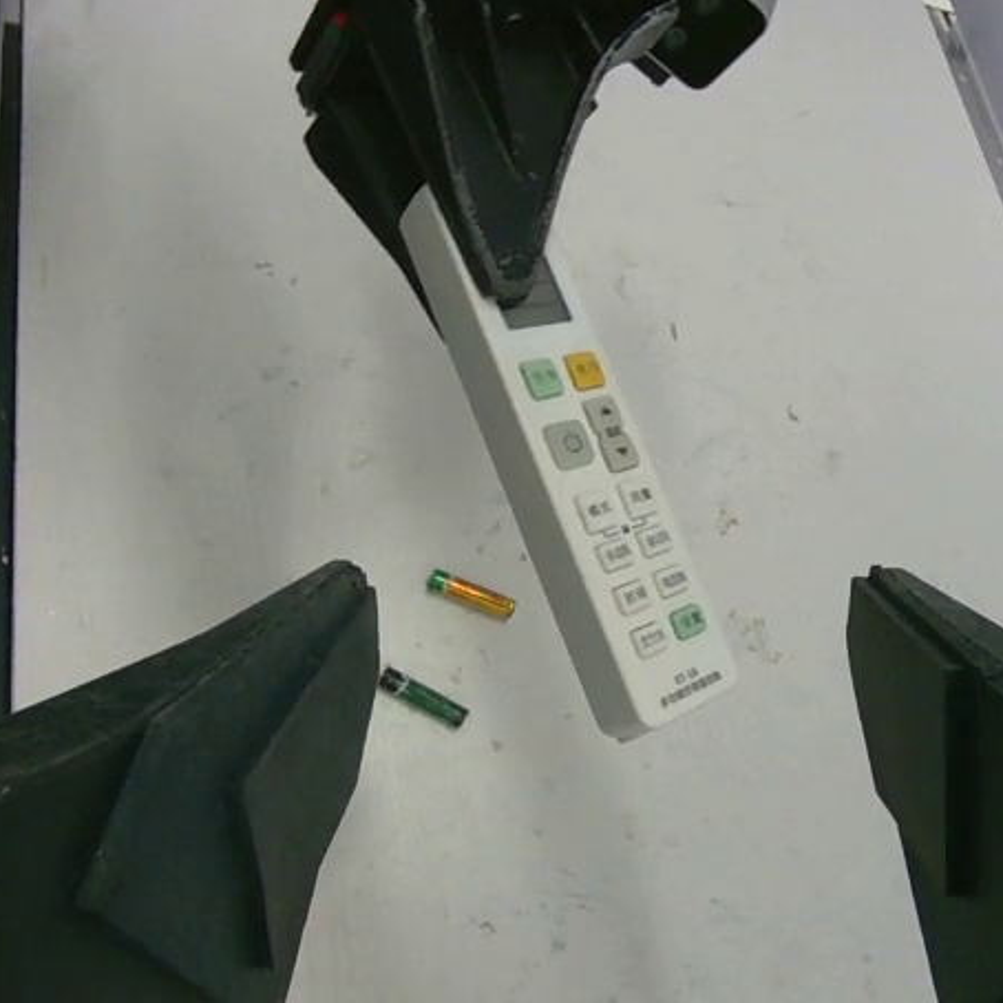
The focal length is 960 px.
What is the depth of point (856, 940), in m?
0.486
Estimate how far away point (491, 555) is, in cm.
48.5
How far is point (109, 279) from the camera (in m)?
0.457
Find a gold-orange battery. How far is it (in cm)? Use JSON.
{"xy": [491, 604], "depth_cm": 46.6}
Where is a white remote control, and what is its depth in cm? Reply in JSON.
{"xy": [602, 533], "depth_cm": 23.4}
